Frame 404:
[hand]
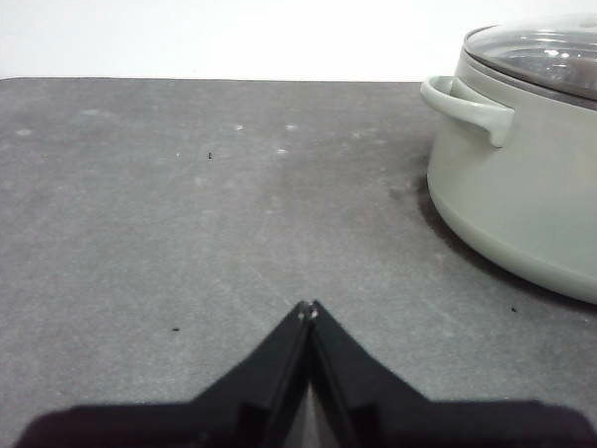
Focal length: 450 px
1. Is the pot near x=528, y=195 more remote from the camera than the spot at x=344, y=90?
no
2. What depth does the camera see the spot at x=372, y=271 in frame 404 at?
about 32.7 centimetres
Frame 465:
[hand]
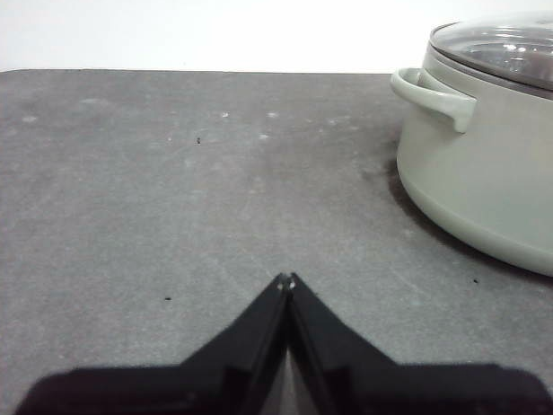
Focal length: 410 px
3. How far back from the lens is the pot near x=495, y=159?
about 26.4 centimetres
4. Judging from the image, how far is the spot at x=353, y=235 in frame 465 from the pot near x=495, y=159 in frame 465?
about 12.2 centimetres
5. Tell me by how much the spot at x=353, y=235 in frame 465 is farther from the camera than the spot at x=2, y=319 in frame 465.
about 7.8 centimetres
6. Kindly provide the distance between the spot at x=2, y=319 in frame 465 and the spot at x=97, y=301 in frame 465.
about 5.5 centimetres
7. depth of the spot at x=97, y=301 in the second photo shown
about 27.3 centimetres
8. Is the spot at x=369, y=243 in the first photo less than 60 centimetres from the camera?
yes
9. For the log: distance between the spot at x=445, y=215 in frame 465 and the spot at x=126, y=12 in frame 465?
about 61.2 centimetres
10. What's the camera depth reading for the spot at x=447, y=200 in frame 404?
about 33.7 centimetres
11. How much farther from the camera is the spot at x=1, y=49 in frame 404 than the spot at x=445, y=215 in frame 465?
37.6 centimetres
